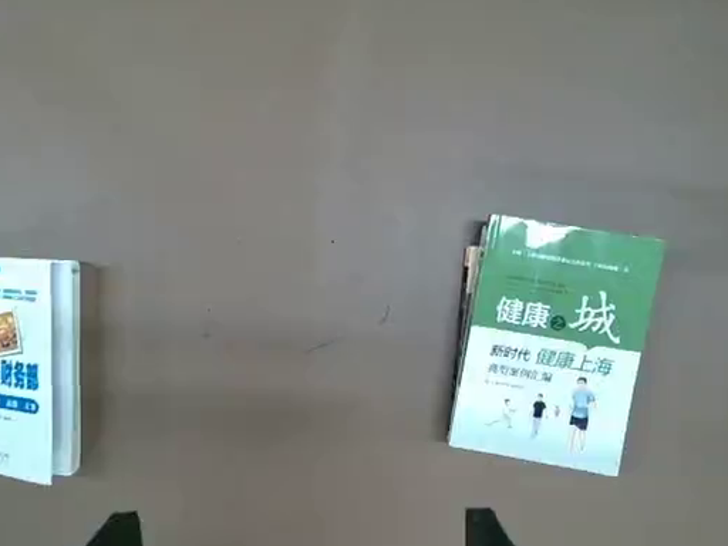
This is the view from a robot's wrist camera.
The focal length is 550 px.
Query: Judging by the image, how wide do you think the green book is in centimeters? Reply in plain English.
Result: From the image, the width of the green book is estimated at 18.3 cm.
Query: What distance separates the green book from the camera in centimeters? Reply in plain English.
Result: The green book lies at roughly 55.8 cm from the camera.
